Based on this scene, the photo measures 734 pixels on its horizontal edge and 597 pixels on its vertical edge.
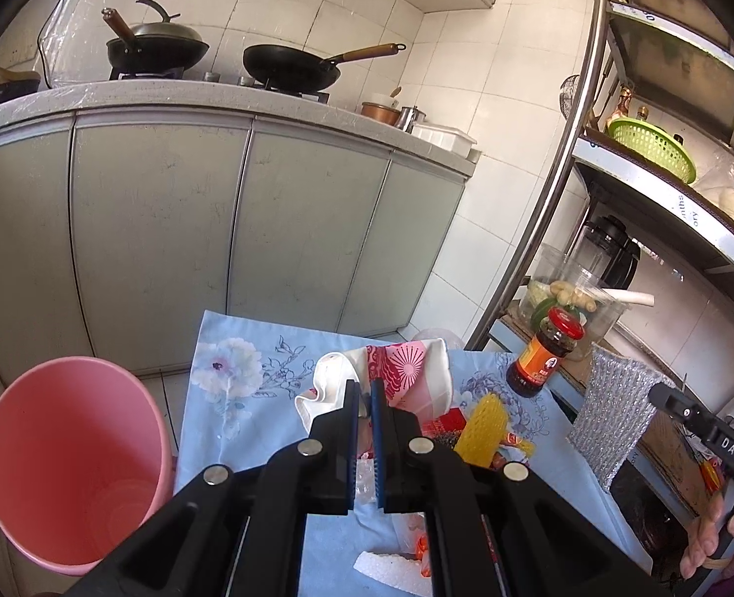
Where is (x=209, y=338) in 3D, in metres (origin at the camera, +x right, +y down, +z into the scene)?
(-0.179, 0.044, 0.312)

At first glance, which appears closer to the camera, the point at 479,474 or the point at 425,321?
the point at 479,474

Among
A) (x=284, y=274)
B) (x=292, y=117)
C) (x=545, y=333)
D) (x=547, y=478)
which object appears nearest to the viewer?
(x=547, y=478)

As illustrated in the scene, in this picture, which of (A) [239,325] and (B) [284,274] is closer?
(A) [239,325]

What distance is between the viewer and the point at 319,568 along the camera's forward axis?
0.154 m

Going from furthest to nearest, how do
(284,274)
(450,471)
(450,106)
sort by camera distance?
(450,106) > (284,274) > (450,471)

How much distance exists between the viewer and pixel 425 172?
0.884 metres

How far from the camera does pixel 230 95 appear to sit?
0.456 metres

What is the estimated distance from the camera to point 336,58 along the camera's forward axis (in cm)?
63.4

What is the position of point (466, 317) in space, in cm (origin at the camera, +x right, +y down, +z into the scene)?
(37.1, 7.0, 109.4)

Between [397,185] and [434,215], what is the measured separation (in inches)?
8.63

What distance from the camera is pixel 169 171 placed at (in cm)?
48.1

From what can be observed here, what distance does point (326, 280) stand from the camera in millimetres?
906

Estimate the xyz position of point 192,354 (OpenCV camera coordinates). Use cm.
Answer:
(-49.3, 15.2, 74.8)

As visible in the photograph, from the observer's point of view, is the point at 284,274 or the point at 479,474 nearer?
the point at 479,474

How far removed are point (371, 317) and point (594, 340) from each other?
2.577 ft

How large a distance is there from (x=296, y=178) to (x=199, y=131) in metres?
0.261

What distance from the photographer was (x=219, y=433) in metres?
0.224

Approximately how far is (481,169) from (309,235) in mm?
661

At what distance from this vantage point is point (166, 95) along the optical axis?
0.379 meters

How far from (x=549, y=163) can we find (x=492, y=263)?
16.06 inches

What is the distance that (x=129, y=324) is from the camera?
58.1cm

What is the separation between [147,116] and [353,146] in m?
0.494
